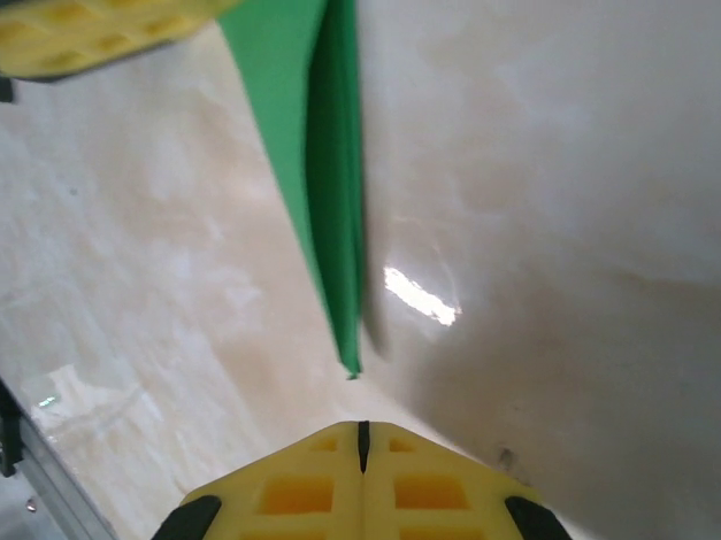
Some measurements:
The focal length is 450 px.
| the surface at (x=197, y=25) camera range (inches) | 4.2 |
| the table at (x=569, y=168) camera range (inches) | 2.9 |
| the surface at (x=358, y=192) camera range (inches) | 3.8 |
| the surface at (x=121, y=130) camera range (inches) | 5.7 |
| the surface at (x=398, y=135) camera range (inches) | 3.5 |
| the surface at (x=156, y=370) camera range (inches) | 6.6 |
